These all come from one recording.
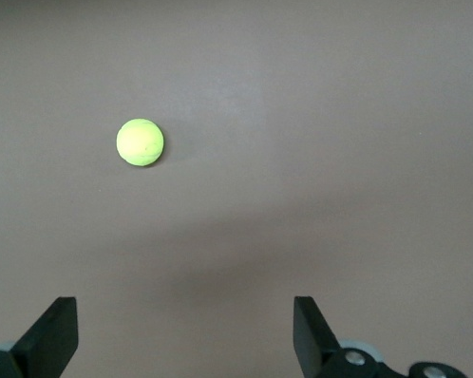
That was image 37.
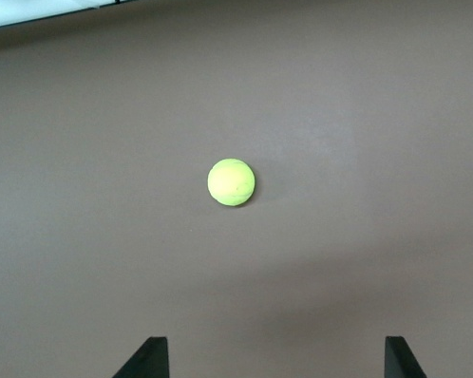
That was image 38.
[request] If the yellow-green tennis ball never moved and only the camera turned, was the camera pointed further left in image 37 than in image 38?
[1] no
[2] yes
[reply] 1
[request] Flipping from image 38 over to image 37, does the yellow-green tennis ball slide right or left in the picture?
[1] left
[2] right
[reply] 1
